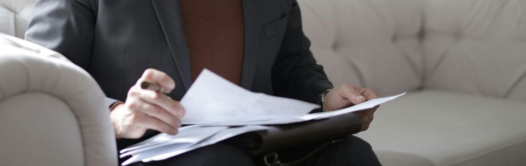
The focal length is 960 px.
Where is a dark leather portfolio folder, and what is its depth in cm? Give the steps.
Position in the image: (297, 134)
Edges: (223, 142), (360, 123)
Apparent size = √((360 − 223)² + (142 − 123)²) = 138 px
Physical size ≈ 25.4 cm
Distance = focal length × physical size / apparent size = 960 × 25.4 / 138 = 176.7 cm
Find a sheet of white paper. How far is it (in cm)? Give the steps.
Position in the image: (313, 115)
Edges: (203, 124), (405, 92)
Apparent size = √((405 − 203)² + (124 − 92)²) = 205 px
Physical size ≈ 38.6 cm
Distance = focal length × physical size / apparent size = 960 × 38.6 / 205 = 180.8 cm
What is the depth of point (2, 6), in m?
2.230
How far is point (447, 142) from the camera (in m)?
2.433
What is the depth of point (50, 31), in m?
1.945
